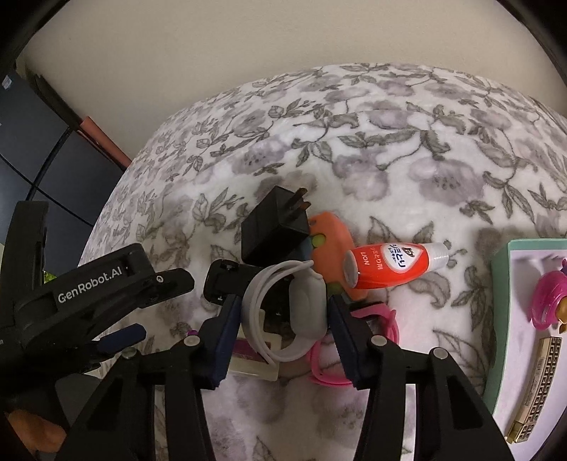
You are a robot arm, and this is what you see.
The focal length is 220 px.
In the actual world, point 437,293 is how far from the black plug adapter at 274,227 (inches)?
about 4.7 in
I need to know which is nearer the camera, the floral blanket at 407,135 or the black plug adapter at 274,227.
the black plug adapter
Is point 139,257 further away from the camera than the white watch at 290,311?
no
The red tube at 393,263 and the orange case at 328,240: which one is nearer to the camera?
the red tube
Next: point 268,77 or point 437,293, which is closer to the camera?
point 437,293
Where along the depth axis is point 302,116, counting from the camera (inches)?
about 10.2 in
